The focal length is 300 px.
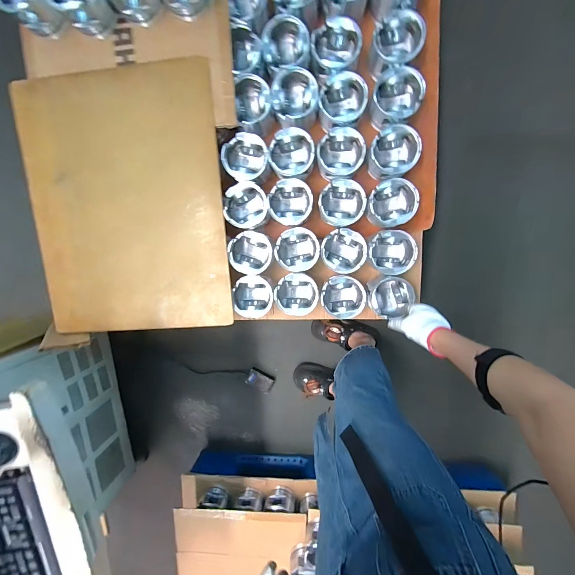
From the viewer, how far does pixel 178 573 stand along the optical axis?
1077mm

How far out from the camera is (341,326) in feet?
3.587

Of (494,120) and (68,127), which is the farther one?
(494,120)

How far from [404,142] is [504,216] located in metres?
1.252

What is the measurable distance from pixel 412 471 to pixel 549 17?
1.861m

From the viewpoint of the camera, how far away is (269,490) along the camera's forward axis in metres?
1.121

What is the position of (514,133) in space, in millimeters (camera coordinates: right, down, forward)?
(1155, -781, 1502)

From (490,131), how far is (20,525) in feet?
7.505

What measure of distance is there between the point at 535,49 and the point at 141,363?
221.7cm

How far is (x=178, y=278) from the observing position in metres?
0.806

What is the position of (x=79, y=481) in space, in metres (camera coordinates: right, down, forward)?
(-0.418, 0.390, 0.594)

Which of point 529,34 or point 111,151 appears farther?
point 529,34

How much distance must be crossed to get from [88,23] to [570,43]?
1.773 m

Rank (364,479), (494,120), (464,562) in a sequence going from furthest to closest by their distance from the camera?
(494,120) → (364,479) → (464,562)

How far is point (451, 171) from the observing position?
5.823 ft

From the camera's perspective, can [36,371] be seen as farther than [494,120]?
No

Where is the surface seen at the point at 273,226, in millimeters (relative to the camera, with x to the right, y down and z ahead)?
(-40, -172, 830)

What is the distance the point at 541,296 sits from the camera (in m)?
1.493

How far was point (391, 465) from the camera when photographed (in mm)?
486

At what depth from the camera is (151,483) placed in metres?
1.600

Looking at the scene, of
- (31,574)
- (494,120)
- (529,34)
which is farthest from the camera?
(494,120)

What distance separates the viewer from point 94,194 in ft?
2.616

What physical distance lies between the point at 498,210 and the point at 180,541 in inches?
83.31
